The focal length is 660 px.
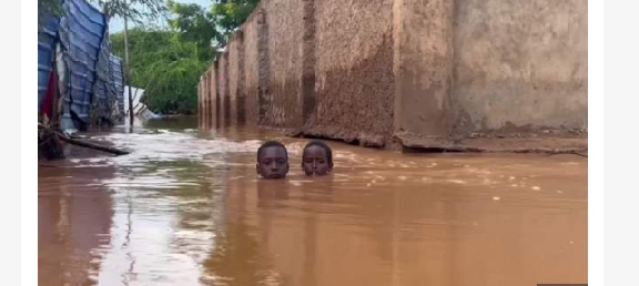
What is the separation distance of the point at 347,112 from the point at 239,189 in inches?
157

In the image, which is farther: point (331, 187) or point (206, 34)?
point (206, 34)

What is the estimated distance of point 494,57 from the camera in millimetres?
6313

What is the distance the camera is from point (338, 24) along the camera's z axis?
8011 millimetres

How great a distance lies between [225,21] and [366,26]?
20.8 meters

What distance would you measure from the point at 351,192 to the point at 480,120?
3089 millimetres

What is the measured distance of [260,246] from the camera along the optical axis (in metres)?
2.27

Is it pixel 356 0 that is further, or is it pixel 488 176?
pixel 356 0

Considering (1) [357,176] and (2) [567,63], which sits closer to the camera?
(1) [357,176]

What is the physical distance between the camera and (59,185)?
388cm

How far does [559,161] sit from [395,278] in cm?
362

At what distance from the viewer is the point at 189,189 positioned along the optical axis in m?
3.72

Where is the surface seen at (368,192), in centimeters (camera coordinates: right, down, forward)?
(26, 26, 356)

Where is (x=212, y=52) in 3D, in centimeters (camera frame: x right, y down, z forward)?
(-496, -419, 3071)

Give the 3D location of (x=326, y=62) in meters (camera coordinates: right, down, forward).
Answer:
(0.09, -1.05, 8.65)

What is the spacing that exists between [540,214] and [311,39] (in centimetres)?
700

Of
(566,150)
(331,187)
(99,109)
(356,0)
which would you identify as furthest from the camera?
(99,109)

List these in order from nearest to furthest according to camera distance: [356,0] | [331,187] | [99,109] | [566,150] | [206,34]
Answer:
[331,187]
[566,150]
[356,0]
[99,109]
[206,34]

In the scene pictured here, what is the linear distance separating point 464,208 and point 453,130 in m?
3.28

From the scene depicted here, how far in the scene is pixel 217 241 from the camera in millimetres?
2335

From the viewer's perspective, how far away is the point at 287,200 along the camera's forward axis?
10.9 feet

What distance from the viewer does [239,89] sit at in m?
18.7

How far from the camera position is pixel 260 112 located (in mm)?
14242
